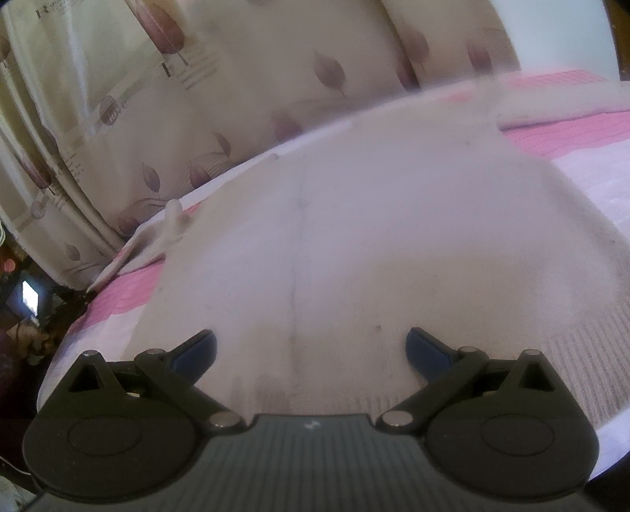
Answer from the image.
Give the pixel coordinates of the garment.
(354, 236)
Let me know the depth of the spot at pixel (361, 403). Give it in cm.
Somewhere near 13.5 centimetres.
